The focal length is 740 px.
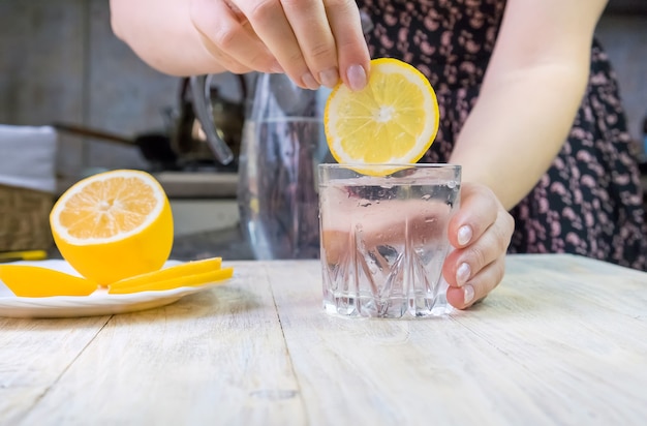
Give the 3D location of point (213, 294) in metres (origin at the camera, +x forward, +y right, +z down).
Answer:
(0.71, -0.11, 0.08)

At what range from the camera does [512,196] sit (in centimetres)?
92

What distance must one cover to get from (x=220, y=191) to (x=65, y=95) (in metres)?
1.04

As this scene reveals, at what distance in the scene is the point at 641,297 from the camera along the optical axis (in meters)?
0.69

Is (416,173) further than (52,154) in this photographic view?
No

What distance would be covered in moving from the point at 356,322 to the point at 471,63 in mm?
817

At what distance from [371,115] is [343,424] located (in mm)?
345

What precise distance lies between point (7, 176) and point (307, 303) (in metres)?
0.94

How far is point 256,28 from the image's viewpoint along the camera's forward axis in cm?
60

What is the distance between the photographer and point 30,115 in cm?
299

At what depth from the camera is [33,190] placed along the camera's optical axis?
4.27ft

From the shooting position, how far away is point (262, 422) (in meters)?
0.34

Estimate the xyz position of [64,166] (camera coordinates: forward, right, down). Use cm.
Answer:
(305, -107, -19)

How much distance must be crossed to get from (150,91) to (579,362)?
283cm

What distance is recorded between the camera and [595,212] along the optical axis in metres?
1.32

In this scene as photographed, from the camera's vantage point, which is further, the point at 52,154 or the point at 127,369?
the point at 52,154

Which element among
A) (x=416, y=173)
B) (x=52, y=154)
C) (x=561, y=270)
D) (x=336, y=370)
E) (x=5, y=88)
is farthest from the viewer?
(x=5, y=88)

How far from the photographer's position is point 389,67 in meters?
0.62

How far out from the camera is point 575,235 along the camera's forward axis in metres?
1.26

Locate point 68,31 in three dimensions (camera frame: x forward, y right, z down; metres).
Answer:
(3.00, -1.04, -0.74)

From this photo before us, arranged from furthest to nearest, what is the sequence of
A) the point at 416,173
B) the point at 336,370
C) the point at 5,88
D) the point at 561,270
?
the point at 5,88 > the point at 561,270 > the point at 416,173 > the point at 336,370

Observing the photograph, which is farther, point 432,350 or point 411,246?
point 411,246

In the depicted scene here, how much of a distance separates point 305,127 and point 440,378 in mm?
647
